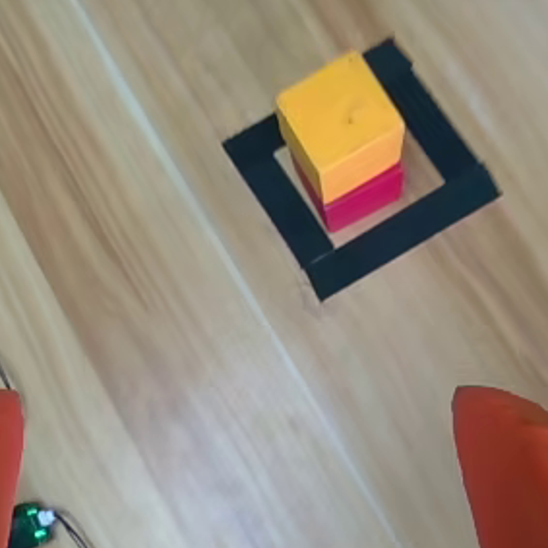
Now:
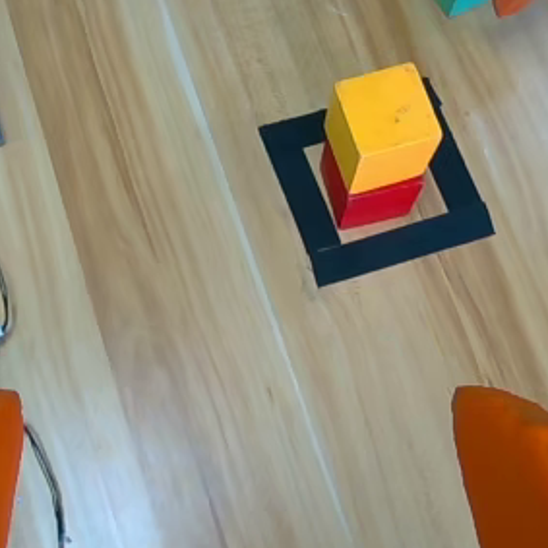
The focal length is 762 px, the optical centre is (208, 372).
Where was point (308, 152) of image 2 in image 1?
[279, 156]
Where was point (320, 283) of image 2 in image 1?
[322, 296]
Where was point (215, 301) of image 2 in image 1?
[217, 341]
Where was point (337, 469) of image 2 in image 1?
[381, 491]
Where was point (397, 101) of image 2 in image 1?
[347, 99]
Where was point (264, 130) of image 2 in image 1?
[228, 145]
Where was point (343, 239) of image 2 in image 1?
[336, 242]
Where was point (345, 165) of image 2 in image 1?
[312, 177]
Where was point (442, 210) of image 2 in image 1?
[438, 182]
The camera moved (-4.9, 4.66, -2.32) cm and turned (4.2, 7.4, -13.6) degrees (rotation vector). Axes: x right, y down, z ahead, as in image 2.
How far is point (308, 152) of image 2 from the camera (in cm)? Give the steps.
Same point in image 1: (279, 156)
Lens distortion: small
With the camera's turn undone = (279, 156) rotated by (-4.2, -7.4, 13.6) degrees = (222, 227)
Parallax in x = 222 - 308 = -86 px
Pixels from centre = 222 - 208 = 14 px
Depth = (focal length * move right - pixels from centre * move ahead) / parallax = (762 * (-4.9) - 14 * (-2.32)) / (-86) = (-3733.8 - (-32.48)) / (-86) = -3701.32 / (-86) = 43.0 cm
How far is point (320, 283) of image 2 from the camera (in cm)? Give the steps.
Same point in image 1: (322, 296)
Lens distortion: small
With the camera's turn undone = (322, 296) rotated by (-4.2, -7.4, 13.6) degrees = (231, 369)
Parallax in x = 231 - 320 = -89 px
Pixels from centre = 231 - 208 = 23 px
Depth = (focal length * move right - pixels from centre * move ahead) / parallax = (762 * (-4.9) - 23 * (-2.32)) / (-89) = (-3733.8 - (-53.36)) / (-89) = -3680.44 / (-89) = 41.4 cm
